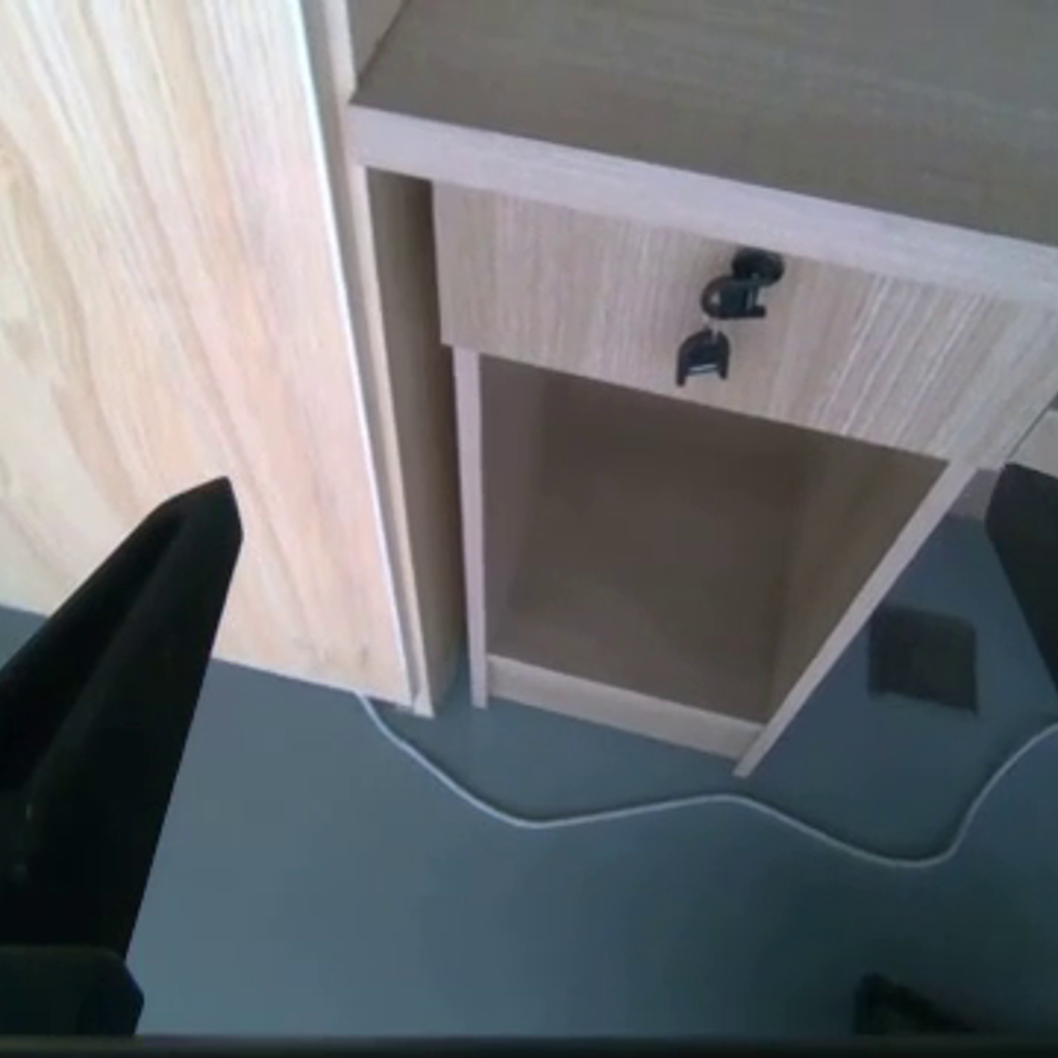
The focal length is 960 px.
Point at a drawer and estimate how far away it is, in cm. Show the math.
Position in the image: (889, 362)
Edges: (439, 267), (1051, 396)
Size in pixels = √((1051 − 439)² + (396 − 267)²) = 625 px
Physical size ≈ 29.5 cm
Depth = focal length × physical size ÷ size in pixels = 960 × 29.5 ÷ 625 = 45.3 cm
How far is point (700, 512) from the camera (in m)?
0.995
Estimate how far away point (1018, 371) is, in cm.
43.7
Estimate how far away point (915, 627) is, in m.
1.101
